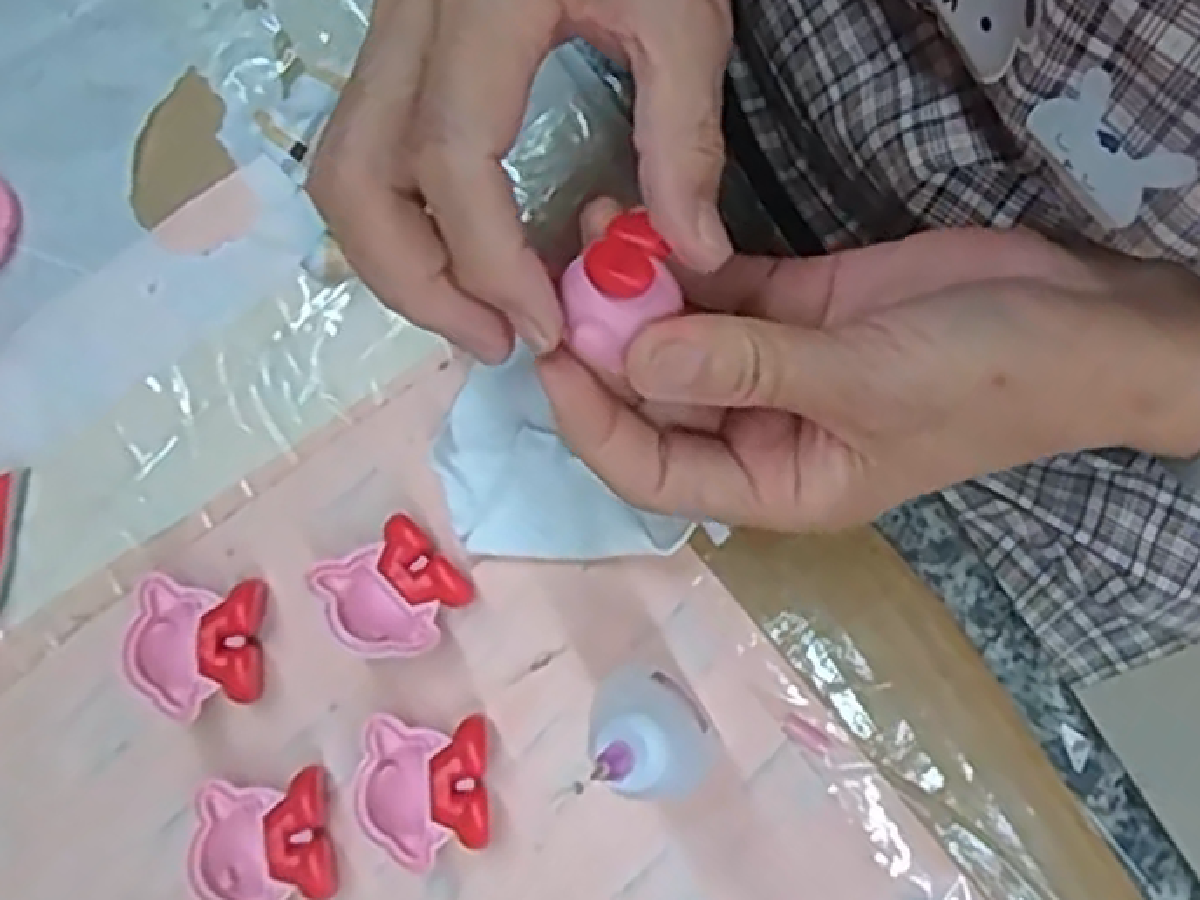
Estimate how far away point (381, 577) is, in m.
0.286
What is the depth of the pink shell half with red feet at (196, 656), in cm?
29.4
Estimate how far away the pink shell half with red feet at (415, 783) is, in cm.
28.1
